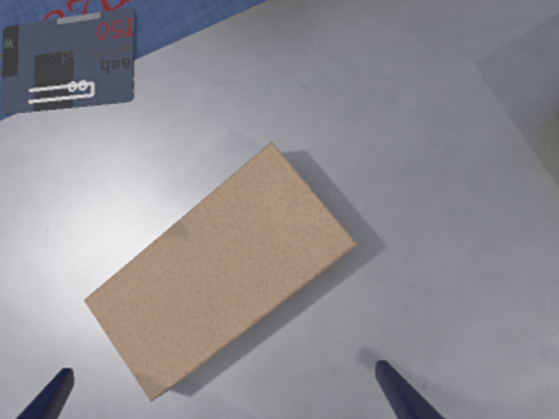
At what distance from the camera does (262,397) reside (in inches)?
9.33

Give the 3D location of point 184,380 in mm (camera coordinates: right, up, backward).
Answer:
(-49, -89, -244)

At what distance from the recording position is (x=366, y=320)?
0.770ft

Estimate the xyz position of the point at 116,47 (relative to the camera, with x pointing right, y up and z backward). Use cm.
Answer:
(-9.2, 9.1, -27.2)

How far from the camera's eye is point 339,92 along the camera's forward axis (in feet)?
0.821

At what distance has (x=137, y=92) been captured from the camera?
0.267m

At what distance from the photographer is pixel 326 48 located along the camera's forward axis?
254mm

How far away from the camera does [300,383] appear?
9.26 inches

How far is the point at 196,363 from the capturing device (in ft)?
0.722

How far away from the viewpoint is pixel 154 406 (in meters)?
0.244
